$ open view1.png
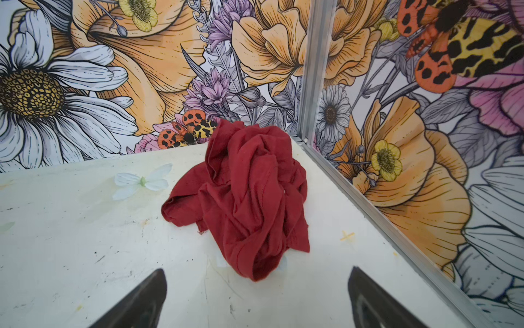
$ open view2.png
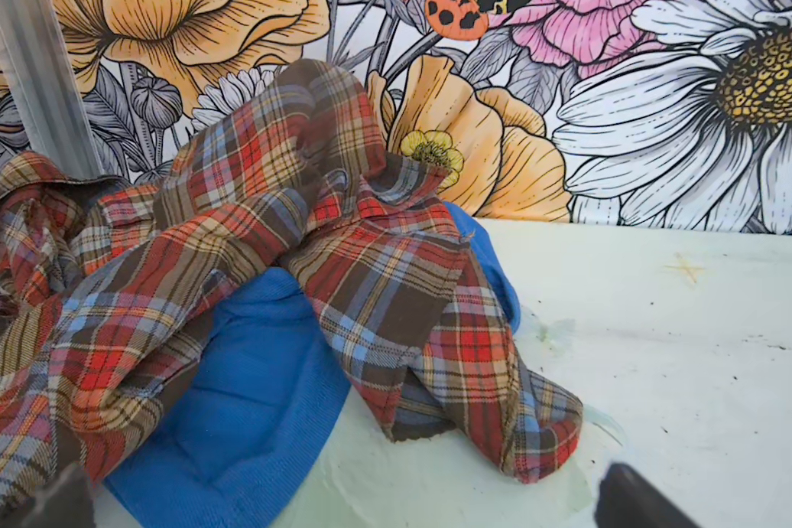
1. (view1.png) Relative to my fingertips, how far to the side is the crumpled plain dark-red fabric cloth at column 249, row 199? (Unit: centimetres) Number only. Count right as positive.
-0.6
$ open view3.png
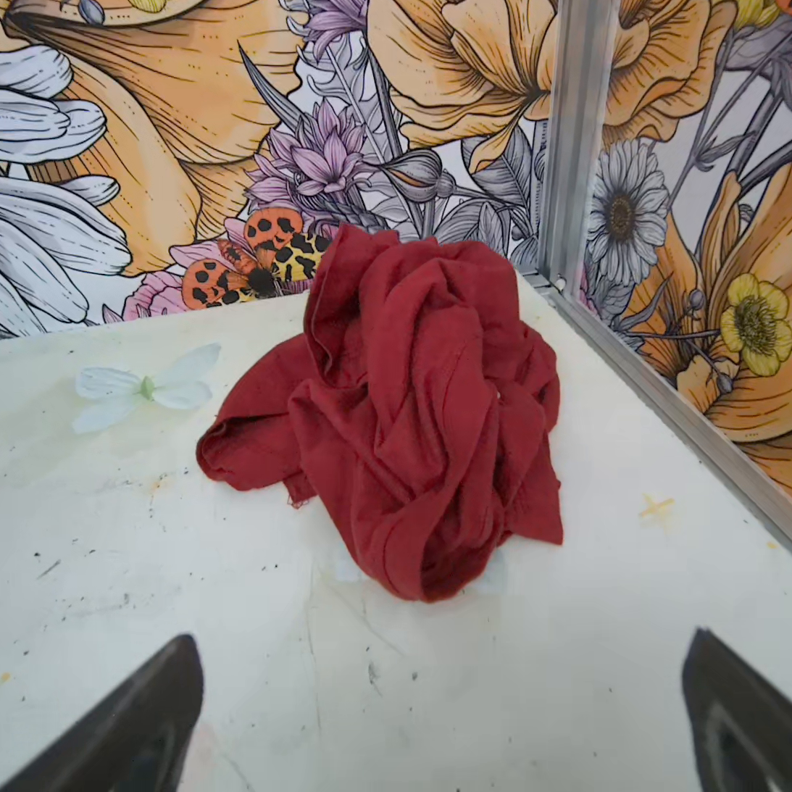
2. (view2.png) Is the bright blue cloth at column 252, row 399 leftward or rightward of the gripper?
left
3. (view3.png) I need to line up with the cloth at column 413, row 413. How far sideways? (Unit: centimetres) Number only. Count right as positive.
-1.1
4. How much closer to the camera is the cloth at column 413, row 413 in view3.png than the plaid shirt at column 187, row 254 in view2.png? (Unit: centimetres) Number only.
7.8
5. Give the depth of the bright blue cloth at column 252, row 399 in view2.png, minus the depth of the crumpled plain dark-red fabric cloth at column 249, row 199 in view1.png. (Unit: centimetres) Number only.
11.9
